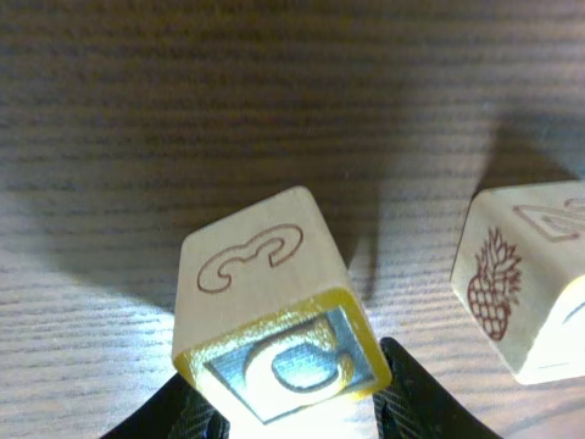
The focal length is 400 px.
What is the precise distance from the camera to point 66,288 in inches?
3.36

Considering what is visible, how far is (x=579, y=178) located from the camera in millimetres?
93

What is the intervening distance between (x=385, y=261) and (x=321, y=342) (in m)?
0.039

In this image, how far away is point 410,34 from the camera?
68 mm

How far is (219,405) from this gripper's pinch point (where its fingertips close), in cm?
3.1

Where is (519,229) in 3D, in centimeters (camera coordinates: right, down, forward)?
(4.5, 0.2, 7.6)

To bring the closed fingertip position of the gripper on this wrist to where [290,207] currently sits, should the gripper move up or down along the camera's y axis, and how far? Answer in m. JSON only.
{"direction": "up", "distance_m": 0.036}

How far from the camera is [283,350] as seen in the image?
0.206 ft

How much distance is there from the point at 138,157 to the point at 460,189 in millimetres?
68

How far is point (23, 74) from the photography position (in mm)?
62

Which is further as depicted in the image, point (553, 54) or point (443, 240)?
point (443, 240)

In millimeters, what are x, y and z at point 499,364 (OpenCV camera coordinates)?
(69, 49, 131)

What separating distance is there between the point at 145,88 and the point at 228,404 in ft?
0.180

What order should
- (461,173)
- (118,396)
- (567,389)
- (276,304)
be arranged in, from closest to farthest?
1. (276,304)
2. (461,173)
3. (118,396)
4. (567,389)

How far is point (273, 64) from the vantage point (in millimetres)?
67

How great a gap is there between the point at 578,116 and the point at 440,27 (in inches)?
1.57

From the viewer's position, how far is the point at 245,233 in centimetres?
7.5

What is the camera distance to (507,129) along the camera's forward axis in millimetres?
82

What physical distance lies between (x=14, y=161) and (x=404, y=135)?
72 millimetres

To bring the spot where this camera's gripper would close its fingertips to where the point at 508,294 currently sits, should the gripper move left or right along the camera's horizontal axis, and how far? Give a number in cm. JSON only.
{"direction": "right", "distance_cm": 4.3}

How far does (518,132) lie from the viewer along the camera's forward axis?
83mm

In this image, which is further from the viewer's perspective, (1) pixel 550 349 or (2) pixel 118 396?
(2) pixel 118 396

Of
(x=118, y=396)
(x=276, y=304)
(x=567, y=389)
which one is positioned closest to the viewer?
(x=276, y=304)

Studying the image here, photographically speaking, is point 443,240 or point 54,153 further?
point 443,240

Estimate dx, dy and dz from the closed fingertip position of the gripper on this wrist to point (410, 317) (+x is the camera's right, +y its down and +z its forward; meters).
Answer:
(0.032, -0.007, 0.014)

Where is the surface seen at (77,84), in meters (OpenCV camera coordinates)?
(-0.035, -0.022, 0.064)

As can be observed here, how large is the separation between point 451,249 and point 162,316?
0.072 meters
